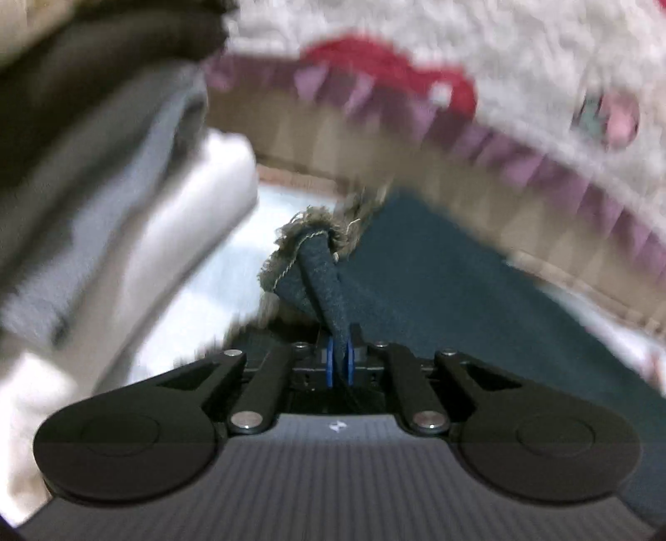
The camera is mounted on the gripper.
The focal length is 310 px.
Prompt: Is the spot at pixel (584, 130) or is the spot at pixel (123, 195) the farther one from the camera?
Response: The spot at pixel (584, 130), I'd say.

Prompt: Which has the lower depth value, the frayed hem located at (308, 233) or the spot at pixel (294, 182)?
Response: It looks like the frayed hem located at (308, 233) is nearer.

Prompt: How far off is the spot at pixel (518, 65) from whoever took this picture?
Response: The camera is 20.8 cm from the spot at pixel (518, 65).

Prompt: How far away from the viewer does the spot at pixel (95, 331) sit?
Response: Roughly 14.0 cm from the viewpoint.

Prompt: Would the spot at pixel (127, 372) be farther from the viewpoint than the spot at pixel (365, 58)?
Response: Nope

